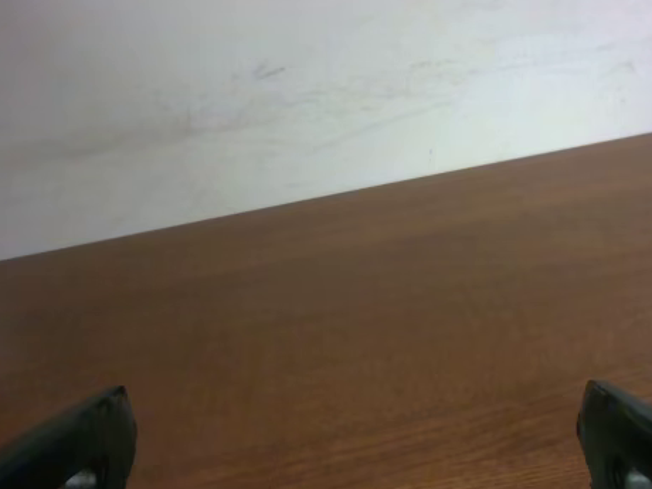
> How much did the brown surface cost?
Can't tell from the photo
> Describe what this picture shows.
A bare brown wood-grain surface meets a scuffed white wall, with two dark gripper fingers poking in at the bottom corners.
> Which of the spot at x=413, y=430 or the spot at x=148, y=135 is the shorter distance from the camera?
The spot at x=413, y=430.
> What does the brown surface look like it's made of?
Wood, or a wood-look material
